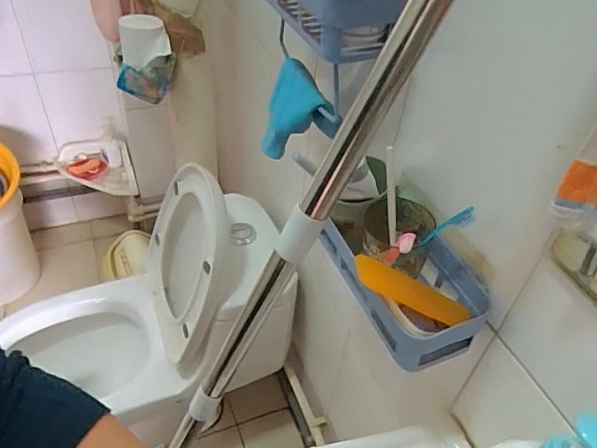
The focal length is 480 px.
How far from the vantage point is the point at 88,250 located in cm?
197.2

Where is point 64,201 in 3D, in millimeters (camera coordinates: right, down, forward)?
(-899, -86, 1895)

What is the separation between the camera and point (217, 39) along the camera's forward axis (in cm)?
121.3

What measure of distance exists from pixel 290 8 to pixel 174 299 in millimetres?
779

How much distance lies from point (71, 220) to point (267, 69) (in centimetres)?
119.3

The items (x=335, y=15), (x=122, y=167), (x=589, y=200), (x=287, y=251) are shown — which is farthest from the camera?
(x=122, y=167)

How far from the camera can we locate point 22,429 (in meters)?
0.287

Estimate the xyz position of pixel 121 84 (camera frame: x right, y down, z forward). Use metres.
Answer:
(-0.378, -0.298, 1.058)

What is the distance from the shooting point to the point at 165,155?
5.232ft

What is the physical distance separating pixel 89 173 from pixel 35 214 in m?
0.358

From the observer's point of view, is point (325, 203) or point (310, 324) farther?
point (310, 324)

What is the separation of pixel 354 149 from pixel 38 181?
176.7cm

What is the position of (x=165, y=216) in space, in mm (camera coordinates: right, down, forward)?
(-315, -16, 1159)

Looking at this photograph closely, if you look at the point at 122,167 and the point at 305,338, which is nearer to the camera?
the point at 305,338

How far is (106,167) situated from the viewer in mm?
1779

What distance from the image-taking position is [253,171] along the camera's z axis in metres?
1.549

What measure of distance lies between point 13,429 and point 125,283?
0.986m

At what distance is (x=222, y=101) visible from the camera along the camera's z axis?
134.9cm

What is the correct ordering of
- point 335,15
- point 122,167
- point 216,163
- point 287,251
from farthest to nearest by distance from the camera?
point 122,167 > point 216,163 > point 335,15 > point 287,251

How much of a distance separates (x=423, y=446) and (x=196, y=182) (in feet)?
2.191

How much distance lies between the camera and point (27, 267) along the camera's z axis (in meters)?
1.801

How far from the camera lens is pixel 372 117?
32.8 cm

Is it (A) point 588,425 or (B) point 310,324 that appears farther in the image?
(B) point 310,324
